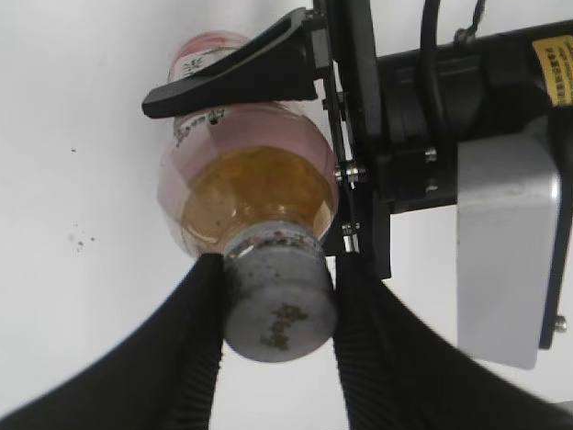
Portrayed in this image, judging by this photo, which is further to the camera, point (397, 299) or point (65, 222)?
point (65, 222)

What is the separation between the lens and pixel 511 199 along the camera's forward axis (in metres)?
0.106

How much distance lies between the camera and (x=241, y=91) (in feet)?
0.522

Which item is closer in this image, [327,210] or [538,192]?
[538,192]

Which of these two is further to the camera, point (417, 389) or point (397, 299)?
point (397, 299)

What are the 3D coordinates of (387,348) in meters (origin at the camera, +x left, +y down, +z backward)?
(-0.017, 0.022, -0.077)

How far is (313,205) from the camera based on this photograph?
0.141 meters

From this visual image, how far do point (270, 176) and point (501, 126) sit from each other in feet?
0.257

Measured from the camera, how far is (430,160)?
0.500 ft

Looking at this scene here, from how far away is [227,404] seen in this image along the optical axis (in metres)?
0.486

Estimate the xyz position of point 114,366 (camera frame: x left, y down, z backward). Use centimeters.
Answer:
(2.7, 2.4, -7.3)

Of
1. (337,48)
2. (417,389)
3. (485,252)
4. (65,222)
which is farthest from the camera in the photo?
(65,222)

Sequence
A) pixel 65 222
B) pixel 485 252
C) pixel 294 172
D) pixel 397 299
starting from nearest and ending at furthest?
1. pixel 397 299
2. pixel 485 252
3. pixel 294 172
4. pixel 65 222

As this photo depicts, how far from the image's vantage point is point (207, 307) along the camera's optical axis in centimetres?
9.4

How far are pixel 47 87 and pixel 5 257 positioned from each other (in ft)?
0.443

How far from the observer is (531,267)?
0.114m

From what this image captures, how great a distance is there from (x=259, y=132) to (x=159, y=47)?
17.5 centimetres

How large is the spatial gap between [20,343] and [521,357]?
0.380m

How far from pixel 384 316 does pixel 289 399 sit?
460 millimetres

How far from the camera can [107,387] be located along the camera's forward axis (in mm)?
67

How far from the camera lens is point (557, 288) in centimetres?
11.7

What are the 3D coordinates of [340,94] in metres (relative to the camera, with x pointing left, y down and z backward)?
(-0.022, -0.049, -0.180)

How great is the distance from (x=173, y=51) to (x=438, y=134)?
0.196 metres
